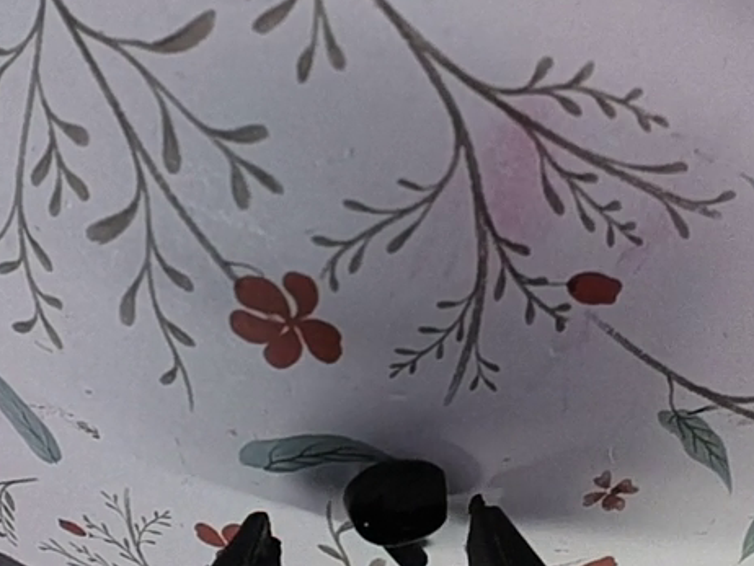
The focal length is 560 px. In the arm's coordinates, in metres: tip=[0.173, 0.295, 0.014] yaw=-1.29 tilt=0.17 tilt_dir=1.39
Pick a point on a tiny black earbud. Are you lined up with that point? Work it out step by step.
Tiny black earbud: at (394, 501)
Spot straight below the gripper: (373, 534)
Offset right in the picture: about 0.004 m
Offset up in the picture: about 0.008 m
Picture right, in the arm's axes = (cos(yaw), sin(yaw)) = (cos(-1.29), sin(-1.29)) = (0.277, -0.961)
Picture up, in the arm's axes = (-sin(yaw), cos(yaw)) = (0.961, 0.277)
Move = offset right * picture right + offset up * picture up = 0.004 * (0.277, -0.961) + 0.008 * (0.961, 0.277) = (0.009, -0.002) m
New position = tip + move = (0.173, 0.295) + (0.009, -0.002) = (0.182, 0.293) m
Distance to move = sqrt(0.009^2 + (-0.002)^2) = 0.009 m
Lined up (within 0.02 m)? 0.009 < 0.02, so yes
